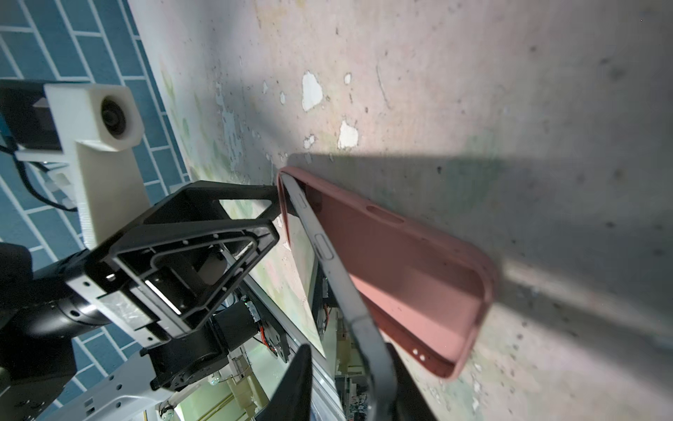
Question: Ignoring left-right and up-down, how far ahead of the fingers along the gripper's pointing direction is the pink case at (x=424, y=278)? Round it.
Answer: 3 cm.

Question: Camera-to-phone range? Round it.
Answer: I'd estimate 8 cm.

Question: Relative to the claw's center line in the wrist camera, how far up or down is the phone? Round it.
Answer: About 3 cm up.

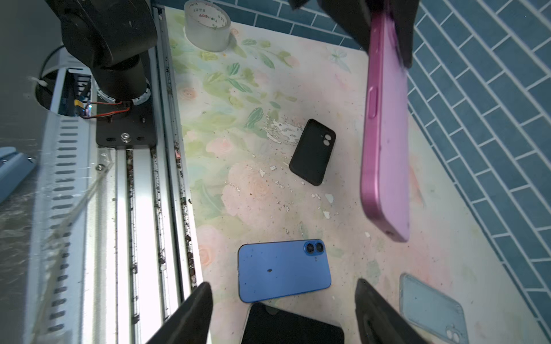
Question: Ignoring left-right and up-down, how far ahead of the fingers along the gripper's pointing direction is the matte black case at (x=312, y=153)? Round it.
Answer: 34 cm.

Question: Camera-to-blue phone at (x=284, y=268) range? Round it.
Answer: I'd estimate 30 cm.

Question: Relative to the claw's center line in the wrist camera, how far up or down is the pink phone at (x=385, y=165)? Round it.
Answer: About 6 cm up.

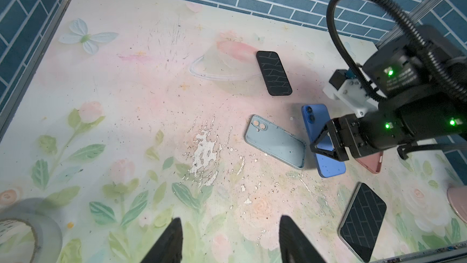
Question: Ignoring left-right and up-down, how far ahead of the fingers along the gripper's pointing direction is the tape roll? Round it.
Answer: 8 cm.

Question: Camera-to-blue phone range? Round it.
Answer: I'd estimate 39 cm.

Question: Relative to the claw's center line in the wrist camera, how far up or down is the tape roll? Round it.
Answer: About 15 cm down.

